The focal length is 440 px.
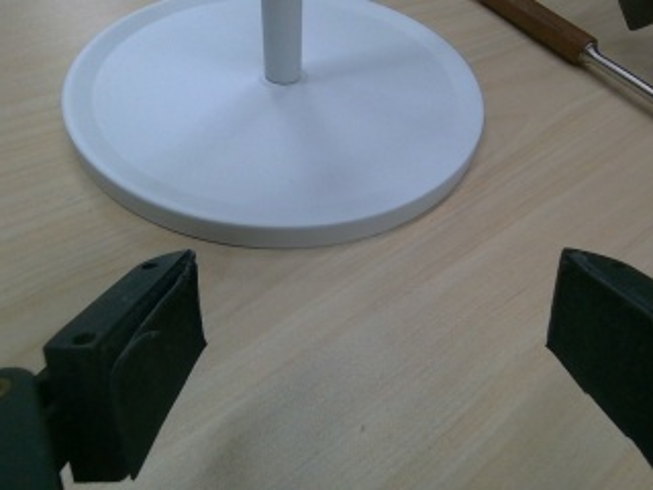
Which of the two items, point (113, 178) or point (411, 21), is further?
point (411, 21)

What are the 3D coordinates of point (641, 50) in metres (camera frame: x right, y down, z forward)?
(0.219, -0.136, 0.303)

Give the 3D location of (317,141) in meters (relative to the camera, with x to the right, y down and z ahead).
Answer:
(-0.004, -0.047, 0.202)

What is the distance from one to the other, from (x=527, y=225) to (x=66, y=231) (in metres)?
0.191

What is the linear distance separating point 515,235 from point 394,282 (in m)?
0.061

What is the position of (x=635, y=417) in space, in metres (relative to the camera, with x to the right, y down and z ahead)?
(0.052, 0.029, 0.073)

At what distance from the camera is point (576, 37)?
0.903 ft

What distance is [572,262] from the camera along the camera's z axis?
0.291ft

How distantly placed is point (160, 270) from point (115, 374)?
2.6cm

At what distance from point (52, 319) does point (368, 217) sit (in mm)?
118

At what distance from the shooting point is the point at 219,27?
25.4cm

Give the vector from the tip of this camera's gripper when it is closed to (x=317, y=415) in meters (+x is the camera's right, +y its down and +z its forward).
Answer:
(-0.014, 0.046, 0.026)

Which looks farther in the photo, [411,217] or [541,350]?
[411,217]

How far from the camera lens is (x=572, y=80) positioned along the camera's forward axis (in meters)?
0.270

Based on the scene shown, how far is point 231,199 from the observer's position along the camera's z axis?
0.176 meters

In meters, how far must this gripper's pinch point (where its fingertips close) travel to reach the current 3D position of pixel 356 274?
0.059

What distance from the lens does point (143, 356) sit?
0.073 meters

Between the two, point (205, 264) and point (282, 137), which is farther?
point (282, 137)

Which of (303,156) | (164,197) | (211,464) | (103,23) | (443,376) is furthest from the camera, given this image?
(103,23)

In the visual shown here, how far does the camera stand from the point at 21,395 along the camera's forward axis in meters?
0.060

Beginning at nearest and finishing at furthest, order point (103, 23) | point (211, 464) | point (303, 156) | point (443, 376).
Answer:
point (211, 464)
point (443, 376)
point (303, 156)
point (103, 23)

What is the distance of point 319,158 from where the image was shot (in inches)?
7.70

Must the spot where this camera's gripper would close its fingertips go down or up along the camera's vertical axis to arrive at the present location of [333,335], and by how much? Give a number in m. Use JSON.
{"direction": "down", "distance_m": 0.024}

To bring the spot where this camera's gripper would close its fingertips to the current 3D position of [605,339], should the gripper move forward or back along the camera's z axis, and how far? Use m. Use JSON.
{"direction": "back", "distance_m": 0.034}

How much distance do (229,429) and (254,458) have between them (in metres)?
0.011

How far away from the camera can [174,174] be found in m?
0.182

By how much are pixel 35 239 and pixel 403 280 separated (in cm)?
14.2
